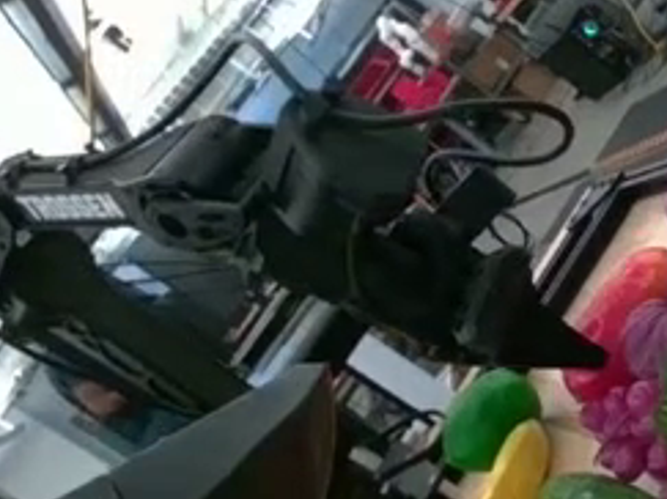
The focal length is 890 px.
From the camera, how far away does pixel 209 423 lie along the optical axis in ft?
0.300

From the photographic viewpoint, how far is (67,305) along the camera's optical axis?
71.2 centimetres

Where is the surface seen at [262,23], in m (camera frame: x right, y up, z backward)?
(-0.315, 1.068, -4.352)

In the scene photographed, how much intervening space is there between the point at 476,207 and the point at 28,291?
0.347m

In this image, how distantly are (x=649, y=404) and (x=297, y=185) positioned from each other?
0.677 ft

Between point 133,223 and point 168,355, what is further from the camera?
point 168,355

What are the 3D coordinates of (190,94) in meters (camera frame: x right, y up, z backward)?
(-0.621, 0.704, -4.248)

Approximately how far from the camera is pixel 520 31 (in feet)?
12.597

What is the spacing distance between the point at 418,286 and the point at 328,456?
1.345 ft

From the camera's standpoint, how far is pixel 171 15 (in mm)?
4138

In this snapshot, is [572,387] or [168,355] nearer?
[572,387]

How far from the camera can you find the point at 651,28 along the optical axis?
3.381 m

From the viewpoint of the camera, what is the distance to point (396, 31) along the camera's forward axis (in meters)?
4.361

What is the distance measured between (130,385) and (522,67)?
3.636 m

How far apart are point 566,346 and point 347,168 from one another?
0.172 metres

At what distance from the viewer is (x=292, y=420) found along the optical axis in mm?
93

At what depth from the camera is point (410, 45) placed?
14.192 ft

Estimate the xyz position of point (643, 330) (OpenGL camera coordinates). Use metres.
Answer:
(0.172, -0.045, -0.478)

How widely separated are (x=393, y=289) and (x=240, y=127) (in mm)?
127

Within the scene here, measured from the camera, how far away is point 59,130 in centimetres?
404.8
